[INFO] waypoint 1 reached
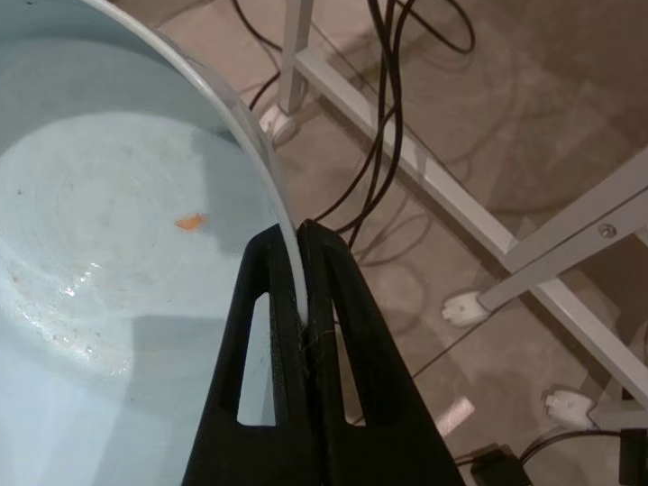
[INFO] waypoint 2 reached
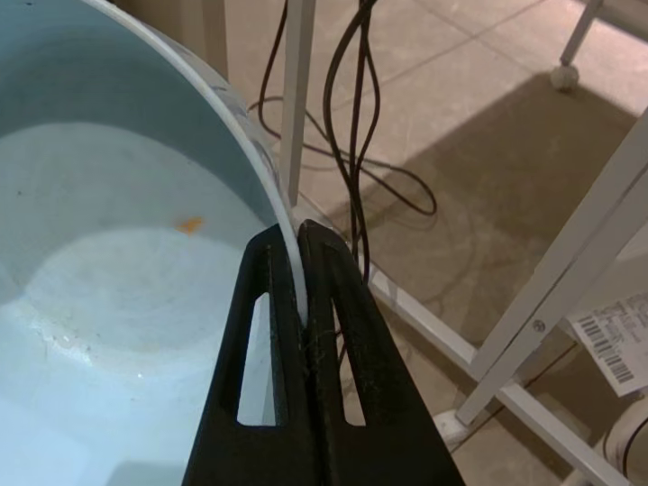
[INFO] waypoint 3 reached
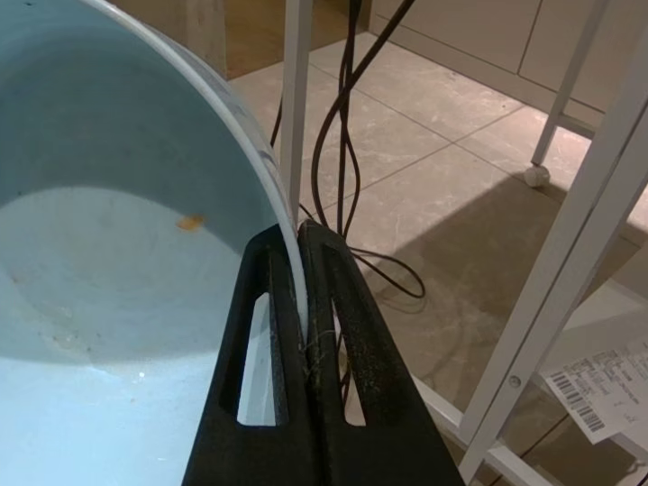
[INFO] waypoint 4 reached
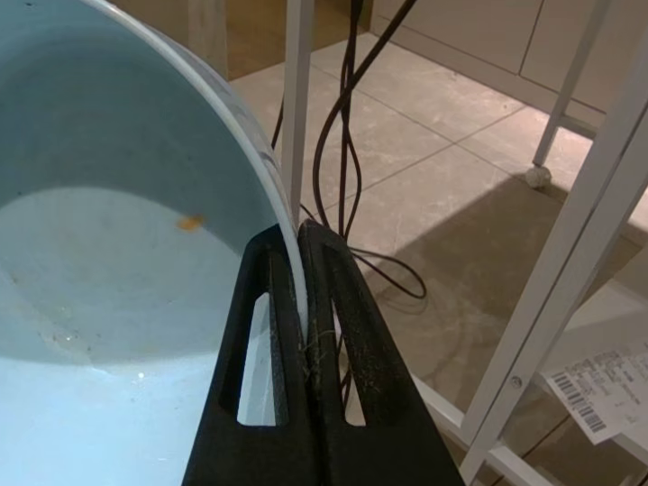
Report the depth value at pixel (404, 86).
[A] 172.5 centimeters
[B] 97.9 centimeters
A
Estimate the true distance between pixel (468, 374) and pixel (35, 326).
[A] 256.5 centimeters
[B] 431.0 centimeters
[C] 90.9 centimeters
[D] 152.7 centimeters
C
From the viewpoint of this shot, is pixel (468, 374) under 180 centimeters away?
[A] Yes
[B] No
A
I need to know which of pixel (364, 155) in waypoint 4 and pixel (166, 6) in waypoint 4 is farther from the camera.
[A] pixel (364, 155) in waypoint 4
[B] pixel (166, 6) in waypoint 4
A
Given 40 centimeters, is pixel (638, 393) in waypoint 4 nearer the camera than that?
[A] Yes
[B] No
B
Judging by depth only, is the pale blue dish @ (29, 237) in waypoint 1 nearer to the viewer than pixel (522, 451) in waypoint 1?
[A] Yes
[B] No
A
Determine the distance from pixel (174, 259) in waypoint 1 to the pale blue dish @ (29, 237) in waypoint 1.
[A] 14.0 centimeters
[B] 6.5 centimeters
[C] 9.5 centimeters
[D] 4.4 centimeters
D
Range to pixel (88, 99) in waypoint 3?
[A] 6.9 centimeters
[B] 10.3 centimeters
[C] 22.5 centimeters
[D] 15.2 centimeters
D
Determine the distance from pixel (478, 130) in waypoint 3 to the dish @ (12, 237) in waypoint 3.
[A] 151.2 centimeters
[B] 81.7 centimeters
A
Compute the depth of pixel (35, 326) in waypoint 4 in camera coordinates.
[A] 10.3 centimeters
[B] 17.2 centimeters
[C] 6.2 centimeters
B
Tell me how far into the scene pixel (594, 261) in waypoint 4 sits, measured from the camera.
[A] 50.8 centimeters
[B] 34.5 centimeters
A
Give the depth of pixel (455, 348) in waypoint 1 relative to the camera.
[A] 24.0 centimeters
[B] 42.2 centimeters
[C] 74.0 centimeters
C
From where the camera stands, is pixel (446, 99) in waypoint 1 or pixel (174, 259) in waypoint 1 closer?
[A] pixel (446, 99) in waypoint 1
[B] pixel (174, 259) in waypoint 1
B
